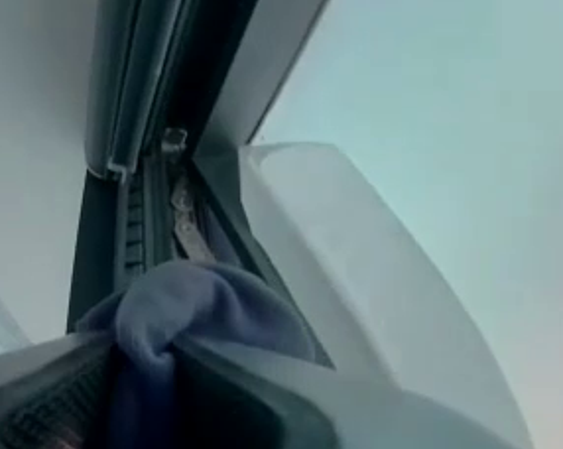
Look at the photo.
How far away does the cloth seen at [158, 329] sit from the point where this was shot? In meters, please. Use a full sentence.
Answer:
The cloth seen at [158, 329] appears at a camera distance of 0.098 meters.
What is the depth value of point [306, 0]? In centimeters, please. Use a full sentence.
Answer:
The z-distance from the camera to point [306, 0] is 13.8 centimeters.
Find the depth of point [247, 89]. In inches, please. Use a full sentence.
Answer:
Point [247, 89] appears at a camera distance of 6.6 inches.
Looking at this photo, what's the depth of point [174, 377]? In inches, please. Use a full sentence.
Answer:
Relative to the camera, point [174, 377] sits at a depth of 3.9 inches.
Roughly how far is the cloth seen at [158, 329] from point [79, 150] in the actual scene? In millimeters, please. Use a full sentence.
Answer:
The segment joining the cloth seen at [158, 329] and point [79, 150] has a length of 286 millimeters.
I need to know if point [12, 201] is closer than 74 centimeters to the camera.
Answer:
Yep.
